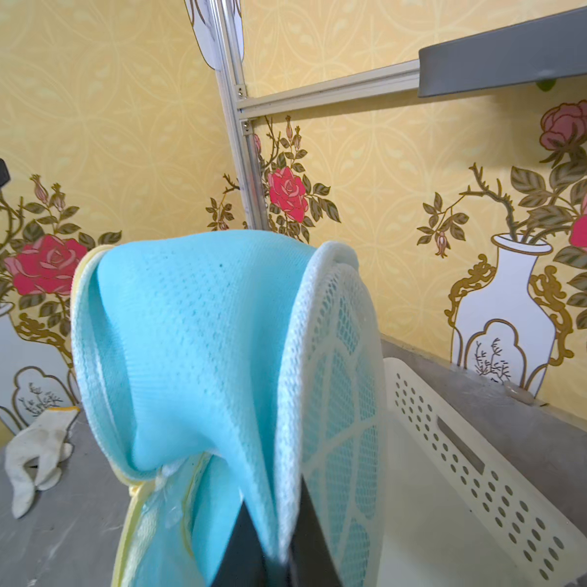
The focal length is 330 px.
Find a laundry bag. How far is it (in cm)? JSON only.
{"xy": [226, 349], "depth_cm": 8.4}
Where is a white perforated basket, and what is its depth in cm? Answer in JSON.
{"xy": [546, 545], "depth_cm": 26.9}
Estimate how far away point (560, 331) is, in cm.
41.6
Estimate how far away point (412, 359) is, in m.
0.586
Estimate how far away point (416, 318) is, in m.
0.574
